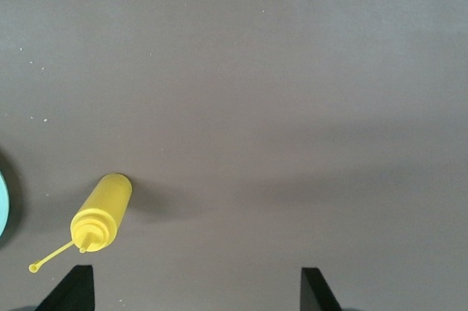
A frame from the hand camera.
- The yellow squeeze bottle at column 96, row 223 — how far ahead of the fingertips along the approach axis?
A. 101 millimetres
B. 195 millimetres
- B
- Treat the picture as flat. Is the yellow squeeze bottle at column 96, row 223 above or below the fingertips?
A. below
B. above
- B
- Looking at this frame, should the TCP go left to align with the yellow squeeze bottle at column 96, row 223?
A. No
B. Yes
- B
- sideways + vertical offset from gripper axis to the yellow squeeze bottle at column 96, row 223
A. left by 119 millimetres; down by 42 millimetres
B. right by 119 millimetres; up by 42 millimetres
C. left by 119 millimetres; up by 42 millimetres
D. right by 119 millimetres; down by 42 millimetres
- A
